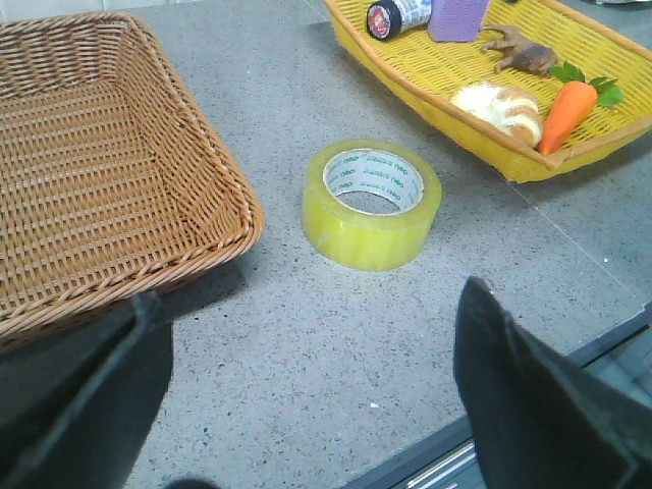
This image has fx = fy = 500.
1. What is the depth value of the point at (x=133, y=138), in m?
0.458 m
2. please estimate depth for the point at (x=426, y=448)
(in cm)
30.9 cm
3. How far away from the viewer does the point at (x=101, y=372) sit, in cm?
7.9 cm
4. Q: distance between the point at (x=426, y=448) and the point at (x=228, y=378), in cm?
13.1 cm
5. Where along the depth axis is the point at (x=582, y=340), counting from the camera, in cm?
37.1 cm
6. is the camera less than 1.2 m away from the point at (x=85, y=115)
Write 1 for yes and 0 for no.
1
